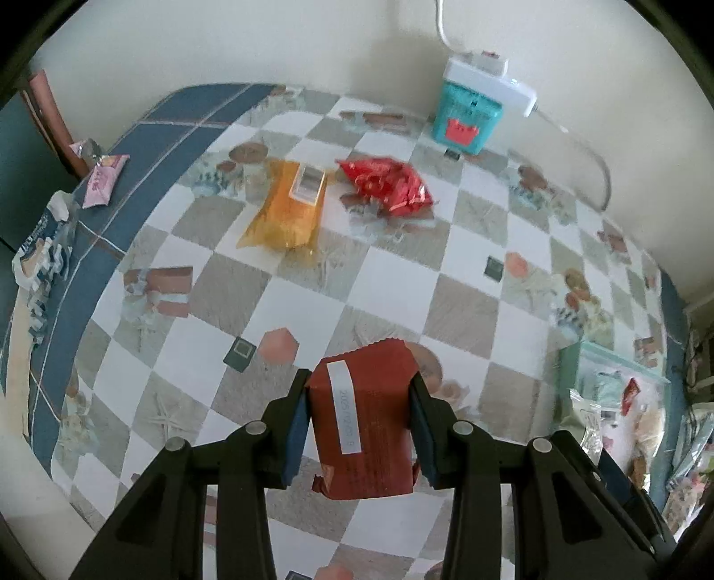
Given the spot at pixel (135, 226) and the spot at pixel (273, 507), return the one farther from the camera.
In this photo, of the spot at pixel (135, 226) and the spot at pixel (273, 507), the more distant one is the spot at pixel (135, 226).

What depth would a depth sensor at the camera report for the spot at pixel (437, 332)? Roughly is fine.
From the look of it, the spot at pixel (437, 332) is 21 centimeters from the camera.

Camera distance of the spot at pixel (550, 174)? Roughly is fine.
The range from the camera to the spot at pixel (550, 174) is 31 centimeters.

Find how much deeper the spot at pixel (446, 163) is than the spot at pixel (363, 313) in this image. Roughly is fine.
From the viewpoint, the spot at pixel (446, 163) is farther than the spot at pixel (363, 313) by approximately 8 centimeters.

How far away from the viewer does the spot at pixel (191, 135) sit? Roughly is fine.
The range from the camera to the spot at pixel (191, 135) is 28 centimeters.

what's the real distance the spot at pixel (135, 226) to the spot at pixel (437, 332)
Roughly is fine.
The actual distance between the spot at pixel (135, 226) and the spot at pixel (437, 332) is close to 33 centimeters.

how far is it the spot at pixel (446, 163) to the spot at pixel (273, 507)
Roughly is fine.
Measured point to point, the spot at pixel (446, 163) and the spot at pixel (273, 507) are 39 centimeters apart.

